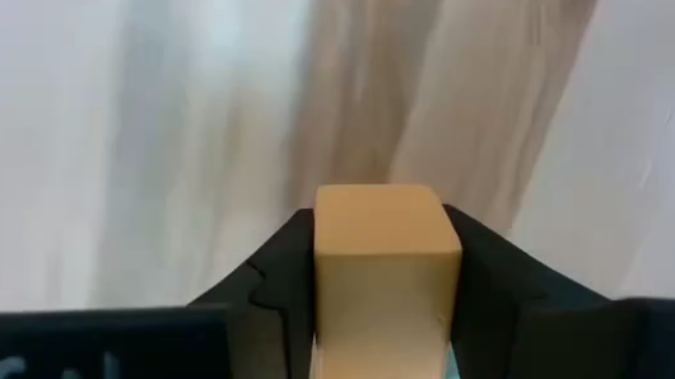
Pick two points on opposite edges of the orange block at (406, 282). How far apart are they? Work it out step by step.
True size ≈ 2.8 cm
Opposite edges: (317, 282), (457, 283)
Size in the image = √((457 − 317)² + (283 − 282)²) = 140 px
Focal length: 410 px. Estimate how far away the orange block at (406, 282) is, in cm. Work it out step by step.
Distance from the camera = focal length × true size / size in the image = 410 × 2.8 / 140 = 8.2 cm
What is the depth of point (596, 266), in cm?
13.9
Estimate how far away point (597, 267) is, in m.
0.139
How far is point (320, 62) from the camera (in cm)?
12.3
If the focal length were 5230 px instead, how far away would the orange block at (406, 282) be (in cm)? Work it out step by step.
Distance from the camera = focal length × true size / size in the image = 5230 × 2.8 / 140 = 104.6 cm
